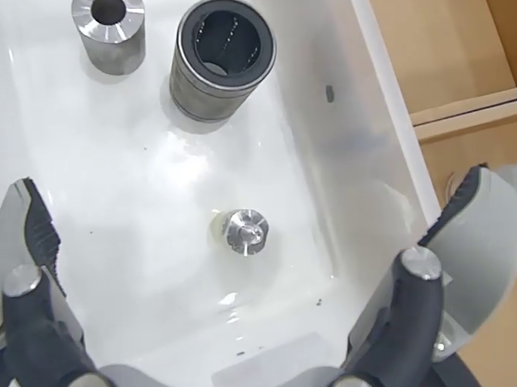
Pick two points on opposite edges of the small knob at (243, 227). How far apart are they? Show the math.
True span ≈ 2.6 cm
Edges: (243, 209), (243, 255)
Span in the image = 255 - 209 = 46 px
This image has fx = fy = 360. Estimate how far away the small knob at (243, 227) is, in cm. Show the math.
Distance = focal length * true span / span in the image = 360 * 2.6 / 46 = 20.3 cm
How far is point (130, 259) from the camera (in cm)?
22.7
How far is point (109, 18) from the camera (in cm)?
20.5
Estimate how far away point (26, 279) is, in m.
0.082
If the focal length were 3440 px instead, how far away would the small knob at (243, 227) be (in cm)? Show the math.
Distance = focal length * true span / span in the image = 3440 * 2.6 / 46 = 194.4 cm
